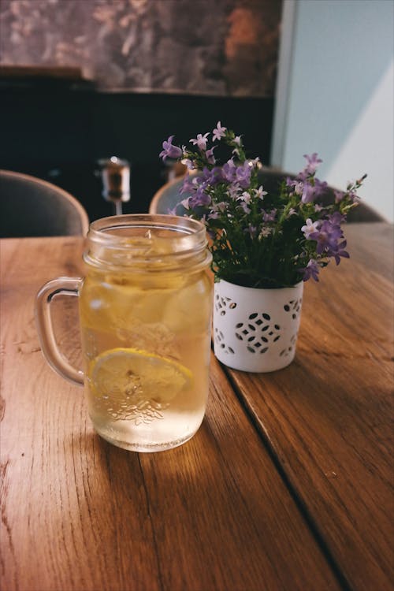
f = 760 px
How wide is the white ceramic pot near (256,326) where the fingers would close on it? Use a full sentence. The width of the white ceramic pot near (256,326) is 63 millimeters.
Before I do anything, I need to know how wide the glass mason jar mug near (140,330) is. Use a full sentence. The real-world width of the glass mason jar mug near (140,330) is close to 101 millimeters.
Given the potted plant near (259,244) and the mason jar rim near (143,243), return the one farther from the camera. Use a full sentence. Of the two, the potted plant near (259,244) and the mason jar rim near (143,243), the farther is the potted plant.
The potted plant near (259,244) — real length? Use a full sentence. Taking its longest dimension, the potted plant near (259,244) measures about 174 millimeters.
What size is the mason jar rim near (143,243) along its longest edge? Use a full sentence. From one end to the other, the mason jar rim near (143,243) is roughly 70 millimeters.
